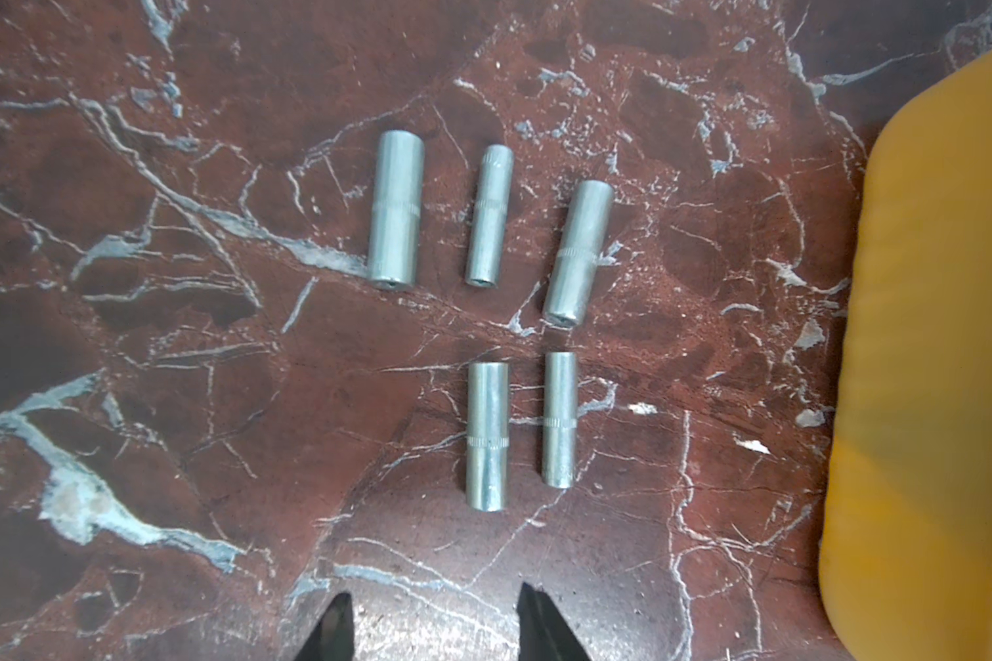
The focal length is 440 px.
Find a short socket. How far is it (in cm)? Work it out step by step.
Location: (398, 177)
Edges: (372, 208), (420, 212)
Apparent size = √((420 - 372)² + (212 - 208)²) = 48 px
Real size ≈ 1.6 cm
Depth = focal length · real size / apparent size = 440 · 1.6 / 48 = 14.7 cm
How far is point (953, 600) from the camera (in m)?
0.126
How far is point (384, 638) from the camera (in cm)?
15.7
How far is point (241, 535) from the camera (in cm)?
15.3
